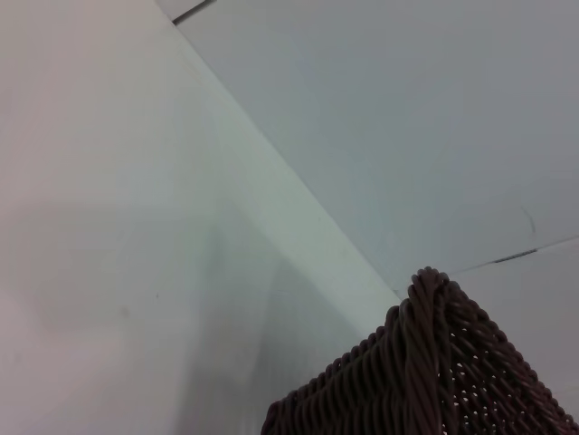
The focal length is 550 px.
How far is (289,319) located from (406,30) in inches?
8.40

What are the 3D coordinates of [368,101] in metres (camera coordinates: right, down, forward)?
(0.066, -0.092, 0.425)

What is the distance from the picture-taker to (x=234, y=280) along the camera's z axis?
325 millimetres

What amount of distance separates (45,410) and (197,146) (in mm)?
195

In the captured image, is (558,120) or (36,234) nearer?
(36,234)

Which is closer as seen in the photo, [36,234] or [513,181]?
[36,234]

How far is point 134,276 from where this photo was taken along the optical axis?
25.0 cm

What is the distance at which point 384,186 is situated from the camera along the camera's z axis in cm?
48.9

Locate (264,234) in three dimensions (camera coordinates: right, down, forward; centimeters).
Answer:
(-1.3, 1.0, 38.3)

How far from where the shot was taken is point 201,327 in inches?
11.02

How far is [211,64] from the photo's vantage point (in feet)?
1.340

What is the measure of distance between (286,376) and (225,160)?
146mm

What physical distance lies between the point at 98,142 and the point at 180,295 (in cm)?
8.4

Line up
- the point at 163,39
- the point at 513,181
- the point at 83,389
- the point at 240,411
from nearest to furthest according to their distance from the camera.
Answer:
1. the point at 83,389
2. the point at 240,411
3. the point at 163,39
4. the point at 513,181

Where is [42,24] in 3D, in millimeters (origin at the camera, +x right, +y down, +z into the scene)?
(-113, -91, 260)

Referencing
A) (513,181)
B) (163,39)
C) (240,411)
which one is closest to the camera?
(240,411)

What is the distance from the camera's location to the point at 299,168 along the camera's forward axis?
0.477m

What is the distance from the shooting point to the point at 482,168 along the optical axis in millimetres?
471

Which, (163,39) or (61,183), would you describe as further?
(163,39)

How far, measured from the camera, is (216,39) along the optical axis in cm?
39.3

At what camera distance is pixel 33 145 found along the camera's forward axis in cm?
22.7

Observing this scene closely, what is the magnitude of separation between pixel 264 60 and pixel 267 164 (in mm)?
79

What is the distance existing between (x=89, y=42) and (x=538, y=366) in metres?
0.656
